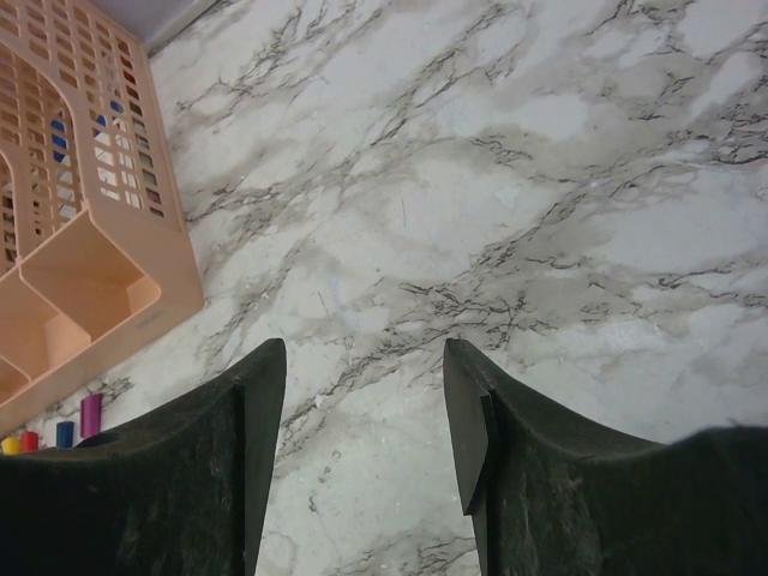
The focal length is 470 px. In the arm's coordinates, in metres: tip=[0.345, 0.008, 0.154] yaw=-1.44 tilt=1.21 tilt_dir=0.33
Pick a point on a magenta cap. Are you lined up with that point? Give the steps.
Magenta cap: pixel (91, 402)
Spot straight below the gripper: (482, 380)
Error right in the picture ≈ -0.336 m
Error up in the picture ≈ -0.004 m
Picture right, in the arm's axes = (cos(yaw), sin(yaw)) = (cos(-1.44), sin(-1.44)) = (0.130, -0.991)
Picture up, in the arm's axes = (-sin(yaw), cos(yaw)) = (0.991, 0.130)
Move = error right · picture right + error up · picture up = -0.336 · (0.130, -0.991) + (-0.004) · (0.991, 0.130) = (-0.048, 0.332) m
Target = tip + move = (0.345, 0.008) + (-0.048, 0.332) = (0.297, 0.340) m
Distance to move = √((-0.048)² + 0.332²) = 0.335 m
Lined up (within 0.02 m)? 0.335 ≥ 0.02, so no
